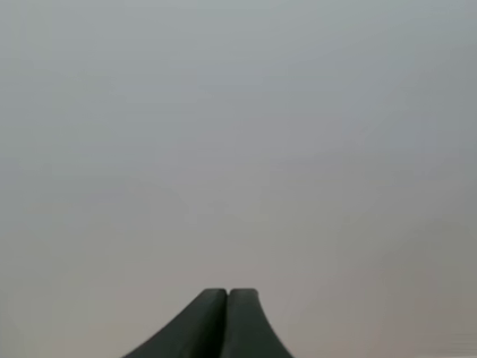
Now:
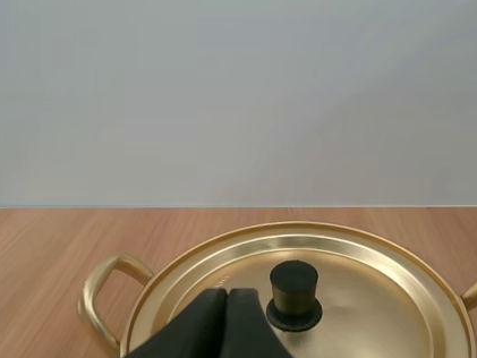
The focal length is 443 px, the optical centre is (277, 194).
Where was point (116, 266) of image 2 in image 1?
out of view
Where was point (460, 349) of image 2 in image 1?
out of view
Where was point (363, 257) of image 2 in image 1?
out of view
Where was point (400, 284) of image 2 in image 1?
out of view
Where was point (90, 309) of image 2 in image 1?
out of view
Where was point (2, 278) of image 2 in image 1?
out of view
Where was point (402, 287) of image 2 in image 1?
out of view
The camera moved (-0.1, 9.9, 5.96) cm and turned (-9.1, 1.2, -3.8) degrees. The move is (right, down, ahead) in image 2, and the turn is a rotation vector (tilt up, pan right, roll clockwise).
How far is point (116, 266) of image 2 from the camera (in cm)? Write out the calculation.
Same point in image 1: out of view, so can't triangulate
Depth by eye ≈ 23.9 cm
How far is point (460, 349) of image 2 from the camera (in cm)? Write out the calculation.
Same point in image 1: out of view, so can't triangulate
Depth by eye ≈ 19.0 cm
